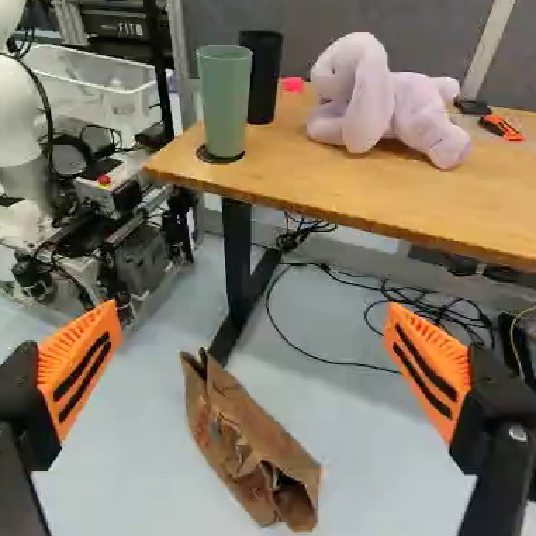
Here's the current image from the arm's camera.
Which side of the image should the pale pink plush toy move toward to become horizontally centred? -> Left
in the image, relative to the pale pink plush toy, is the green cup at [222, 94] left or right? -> Left
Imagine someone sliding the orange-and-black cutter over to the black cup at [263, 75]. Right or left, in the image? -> Left
